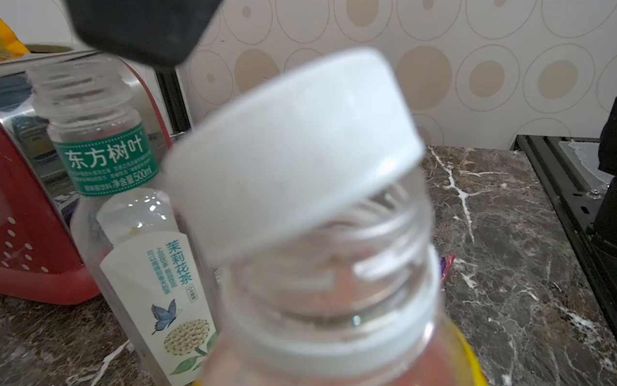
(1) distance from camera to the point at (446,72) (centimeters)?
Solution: 58.2 cm
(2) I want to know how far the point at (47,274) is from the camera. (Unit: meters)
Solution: 0.310 m
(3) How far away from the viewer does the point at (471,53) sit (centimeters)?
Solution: 55.6 cm
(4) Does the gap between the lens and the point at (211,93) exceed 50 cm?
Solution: Yes
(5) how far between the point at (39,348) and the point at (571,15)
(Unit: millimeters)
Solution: 775 mm
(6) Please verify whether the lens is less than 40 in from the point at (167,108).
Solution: Yes
